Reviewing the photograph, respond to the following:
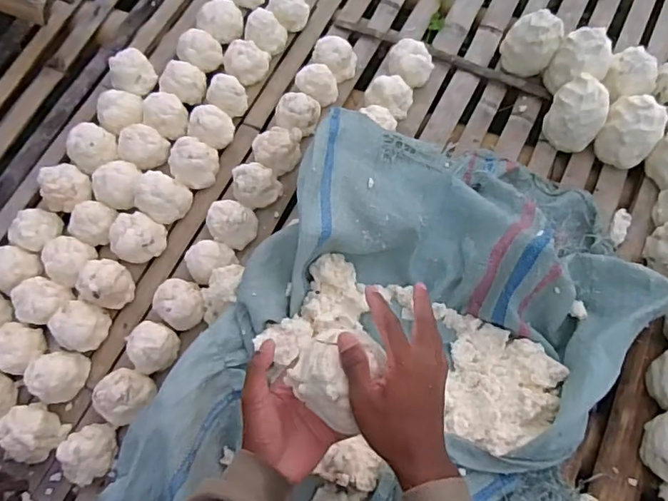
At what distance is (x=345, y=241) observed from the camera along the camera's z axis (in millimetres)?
736

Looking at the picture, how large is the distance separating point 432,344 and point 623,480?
16.55 inches

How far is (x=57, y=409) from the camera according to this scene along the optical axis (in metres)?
0.713

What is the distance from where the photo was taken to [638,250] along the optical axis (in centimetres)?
82.0

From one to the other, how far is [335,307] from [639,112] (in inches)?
21.66

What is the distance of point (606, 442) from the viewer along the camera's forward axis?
2.366ft

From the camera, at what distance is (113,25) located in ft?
3.123

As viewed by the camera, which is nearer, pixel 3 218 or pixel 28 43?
pixel 3 218

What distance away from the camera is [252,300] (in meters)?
0.683

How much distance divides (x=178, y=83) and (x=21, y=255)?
35.4 centimetres

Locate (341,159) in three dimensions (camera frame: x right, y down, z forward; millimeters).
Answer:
(10, -126, 720)

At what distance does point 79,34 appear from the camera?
0.939 metres

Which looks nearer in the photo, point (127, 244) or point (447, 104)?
point (127, 244)

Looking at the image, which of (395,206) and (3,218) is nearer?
(395,206)

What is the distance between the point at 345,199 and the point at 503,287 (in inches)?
9.76

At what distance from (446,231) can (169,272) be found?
16.54 inches

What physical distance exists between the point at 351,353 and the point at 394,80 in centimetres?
54.0

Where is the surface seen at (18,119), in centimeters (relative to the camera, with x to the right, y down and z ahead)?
(-52.4, -21.7, 86.5)

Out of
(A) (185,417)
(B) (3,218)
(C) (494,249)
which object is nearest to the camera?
(A) (185,417)

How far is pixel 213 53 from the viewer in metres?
0.898

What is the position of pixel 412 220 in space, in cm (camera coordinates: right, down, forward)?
(11.3, -4.4, 75.0)

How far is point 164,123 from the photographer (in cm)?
83.0

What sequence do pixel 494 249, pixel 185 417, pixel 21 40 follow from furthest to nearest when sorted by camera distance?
pixel 21 40 → pixel 494 249 → pixel 185 417
